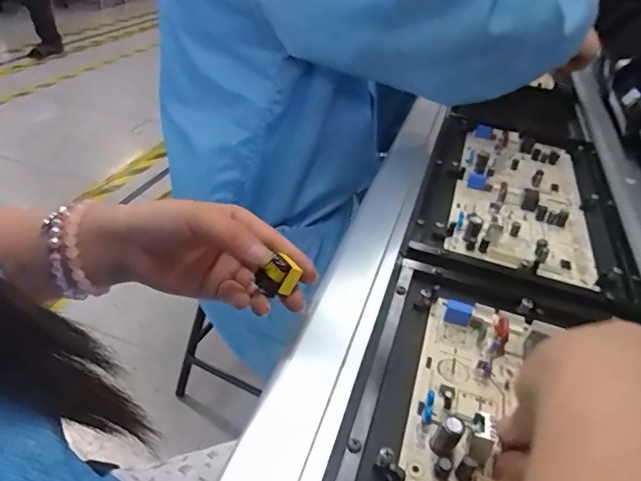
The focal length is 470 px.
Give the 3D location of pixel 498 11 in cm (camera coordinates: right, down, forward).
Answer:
(18.4, -23.8, 48.4)

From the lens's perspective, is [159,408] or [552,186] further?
[159,408]

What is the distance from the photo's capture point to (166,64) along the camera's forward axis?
0.629 m

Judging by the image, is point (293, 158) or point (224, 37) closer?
point (224, 37)

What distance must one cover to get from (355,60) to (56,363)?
0.438m

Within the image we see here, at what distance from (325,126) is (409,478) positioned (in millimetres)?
492

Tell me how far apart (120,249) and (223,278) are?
7.2cm

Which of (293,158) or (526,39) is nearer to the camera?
(526,39)

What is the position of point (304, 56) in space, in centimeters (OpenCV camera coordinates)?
(-1.9, -22.1, 56.1)

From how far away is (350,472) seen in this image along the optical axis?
9.46 inches

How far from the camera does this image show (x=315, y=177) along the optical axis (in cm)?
67.7

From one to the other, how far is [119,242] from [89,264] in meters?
0.030

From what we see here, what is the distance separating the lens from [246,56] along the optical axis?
1.965ft

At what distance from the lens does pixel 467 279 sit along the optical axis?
14.57 inches

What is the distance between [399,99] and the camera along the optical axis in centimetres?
93.1

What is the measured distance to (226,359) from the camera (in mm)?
980

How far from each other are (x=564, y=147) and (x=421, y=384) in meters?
0.465

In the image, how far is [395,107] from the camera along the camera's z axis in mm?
968

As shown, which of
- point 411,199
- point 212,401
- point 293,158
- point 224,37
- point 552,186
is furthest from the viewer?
point 212,401

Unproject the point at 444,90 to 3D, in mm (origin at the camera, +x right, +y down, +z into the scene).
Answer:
(151, -183, 568)

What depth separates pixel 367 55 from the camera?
52.2cm

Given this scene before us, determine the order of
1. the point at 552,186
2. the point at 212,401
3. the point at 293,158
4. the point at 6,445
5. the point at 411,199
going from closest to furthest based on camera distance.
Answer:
the point at 6,445
the point at 411,199
the point at 552,186
the point at 293,158
the point at 212,401

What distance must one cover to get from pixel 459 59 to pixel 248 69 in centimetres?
26.1
